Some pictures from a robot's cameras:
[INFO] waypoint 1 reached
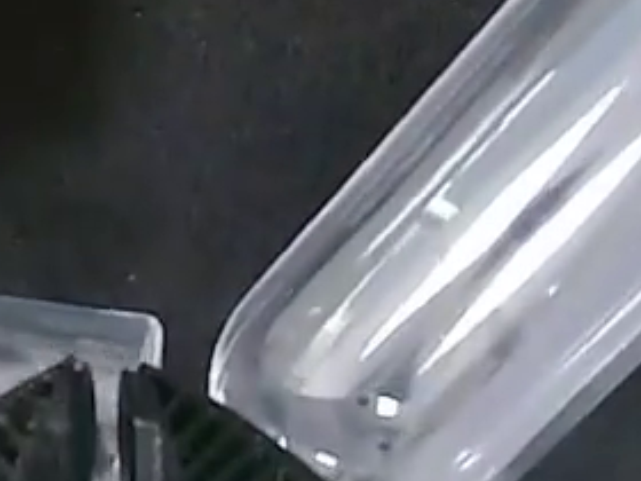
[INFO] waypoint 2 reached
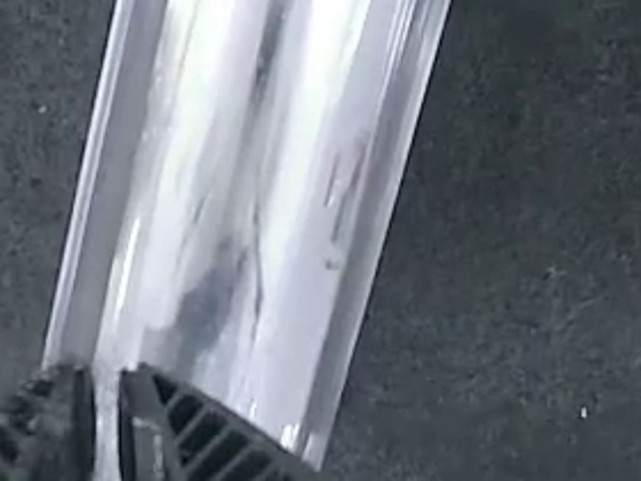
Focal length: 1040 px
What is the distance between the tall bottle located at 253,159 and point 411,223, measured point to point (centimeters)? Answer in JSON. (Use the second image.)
{"value_cm": 3.7}
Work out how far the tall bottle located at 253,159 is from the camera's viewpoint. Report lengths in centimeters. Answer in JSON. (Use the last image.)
{"value_cm": 13.9}
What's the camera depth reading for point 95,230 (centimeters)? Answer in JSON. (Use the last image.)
{"value_cm": 15.3}
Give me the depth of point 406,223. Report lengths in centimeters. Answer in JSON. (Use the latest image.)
{"value_cm": 16.7}
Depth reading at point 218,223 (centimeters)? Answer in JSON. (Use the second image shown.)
{"value_cm": 14.0}
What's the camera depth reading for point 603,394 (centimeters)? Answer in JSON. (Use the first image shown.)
{"value_cm": 16.7}
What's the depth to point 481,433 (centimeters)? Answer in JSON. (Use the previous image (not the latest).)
{"value_cm": 16.6}
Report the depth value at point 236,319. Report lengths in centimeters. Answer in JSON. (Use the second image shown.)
{"value_cm": 14.5}
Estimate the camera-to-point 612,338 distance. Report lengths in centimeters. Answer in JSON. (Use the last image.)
{"value_cm": 17.3}
